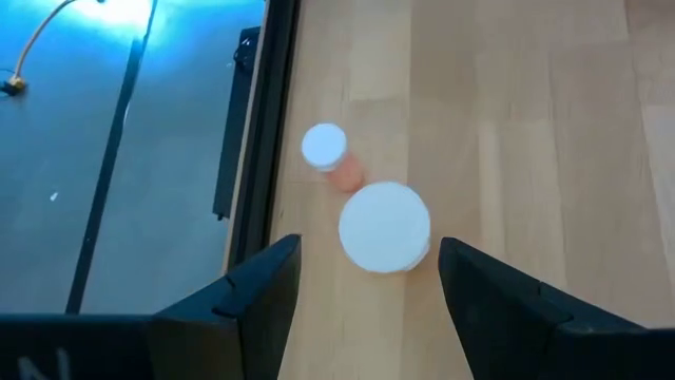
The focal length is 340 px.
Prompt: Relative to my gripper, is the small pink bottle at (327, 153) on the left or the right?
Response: I'd say left.

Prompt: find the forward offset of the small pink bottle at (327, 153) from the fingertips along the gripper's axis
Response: The small pink bottle at (327, 153) is 0.088 meters ahead.

